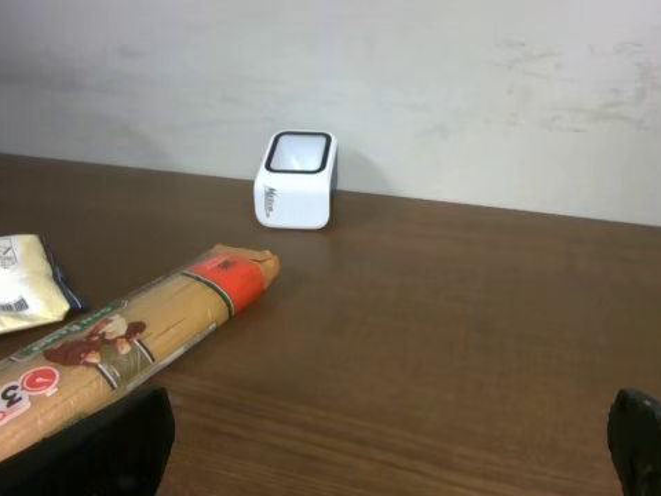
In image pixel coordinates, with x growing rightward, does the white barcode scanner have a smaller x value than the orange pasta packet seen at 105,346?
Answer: No.
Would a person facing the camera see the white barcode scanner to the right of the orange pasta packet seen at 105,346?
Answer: No.
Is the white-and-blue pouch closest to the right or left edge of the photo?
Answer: Left.
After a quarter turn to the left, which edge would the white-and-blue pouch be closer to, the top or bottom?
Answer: Bottom.
